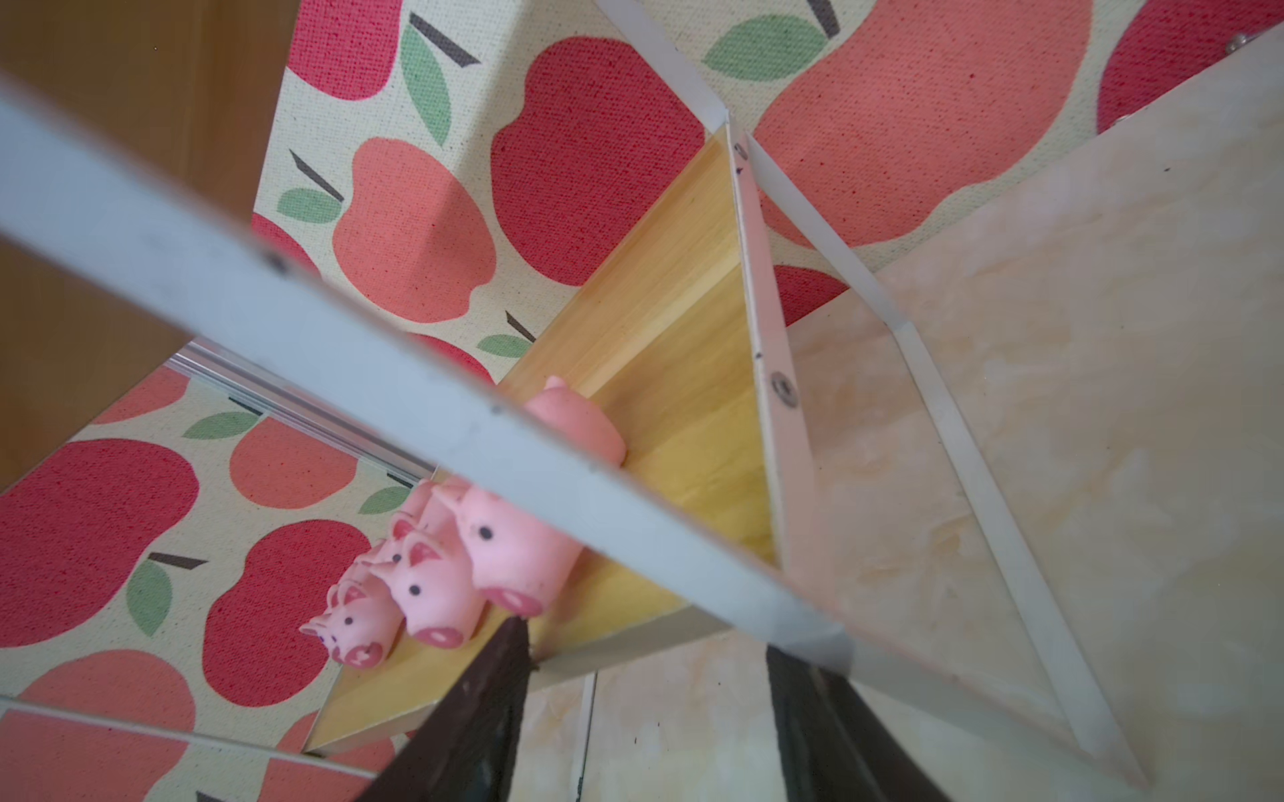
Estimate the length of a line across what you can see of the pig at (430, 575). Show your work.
Actual size ≈ 3.3 cm
Opposite edges: (404, 532), (470, 639)
Size in pixels = √((470 − 404)² + (639 − 532)²) = 126 px
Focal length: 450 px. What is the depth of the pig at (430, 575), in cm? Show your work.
Depth = focal length × actual size / size in pixels = 450 × 3.3 / 126 = 11.8 cm
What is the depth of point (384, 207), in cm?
38.5
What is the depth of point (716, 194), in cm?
16.0
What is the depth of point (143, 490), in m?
0.48
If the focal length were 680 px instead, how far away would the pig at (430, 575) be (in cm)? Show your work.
Depth = focal length × actual size / size in pixels = 680 × 3.3 / 126 = 17.8 cm
